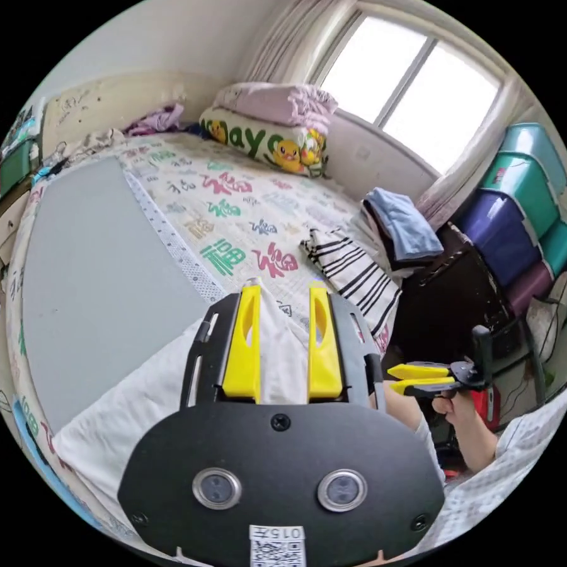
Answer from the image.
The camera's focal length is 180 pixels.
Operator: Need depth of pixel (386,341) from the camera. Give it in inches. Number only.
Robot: 21.4
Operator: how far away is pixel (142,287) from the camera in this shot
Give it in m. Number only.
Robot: 0.333
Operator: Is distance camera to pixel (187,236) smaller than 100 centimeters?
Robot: Yes.
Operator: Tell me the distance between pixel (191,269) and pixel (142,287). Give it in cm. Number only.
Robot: 13.1
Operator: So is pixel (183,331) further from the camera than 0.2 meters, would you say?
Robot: Yes.
